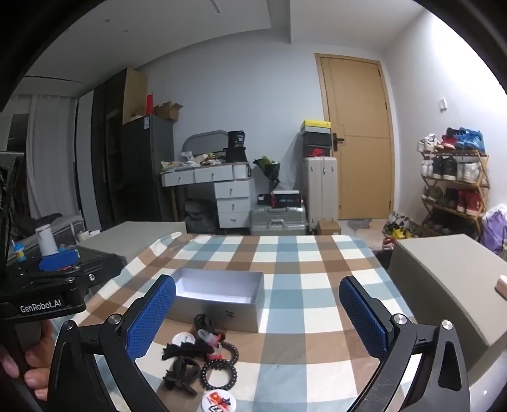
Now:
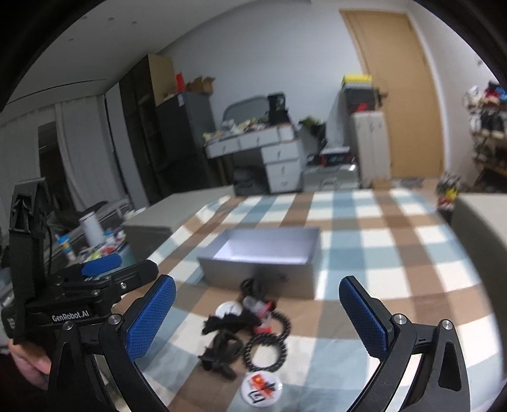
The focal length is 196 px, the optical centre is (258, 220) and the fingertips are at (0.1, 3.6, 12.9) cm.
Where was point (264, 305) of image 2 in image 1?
[215, 336]
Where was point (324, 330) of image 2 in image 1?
[267, 357]
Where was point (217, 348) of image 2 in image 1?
[179, 370]
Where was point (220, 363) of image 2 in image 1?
[182, 382]
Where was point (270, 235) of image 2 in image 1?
[218, 276]
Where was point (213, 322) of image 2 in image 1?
[171, 349]
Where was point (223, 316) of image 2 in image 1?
[180, 344]
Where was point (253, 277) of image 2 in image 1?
[204, 312]
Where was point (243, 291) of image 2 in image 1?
[196, 325]
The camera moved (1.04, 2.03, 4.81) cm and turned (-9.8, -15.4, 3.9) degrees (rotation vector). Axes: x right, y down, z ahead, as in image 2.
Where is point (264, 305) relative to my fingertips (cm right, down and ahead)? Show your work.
Match in image 1: (215, 336)
Lens distortion: too large to triangulate
Estimated depth: about 21.8 cm
Right of the camera: about 0.7 cm
Down from the camera: about 10.1 cm
From the fingertips = (right, down, depth) - fingertips = (0.7, 10.1, 21.8) - (0.1, 3.6, 12.9) = (0.6, 6.5, 8.9) cm
Would the fingertips close on that exact spot? no
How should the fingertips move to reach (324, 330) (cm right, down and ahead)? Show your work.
Match in image 1: (267, 357)
Lens distortion: too large to triangulate
Estimated depth: about 19.7 cm
Right of the camera: about 7.9 cm
Down from the camera: about 13.1 cm
From the fingertips = (right, down, depth) - fingertips = (7.9, 13.1, 19.7) - (0.1, 3.6, 12.9) = (7.8, 9.5, 6.8) cm
Would the fingertips close on that exact spot? no
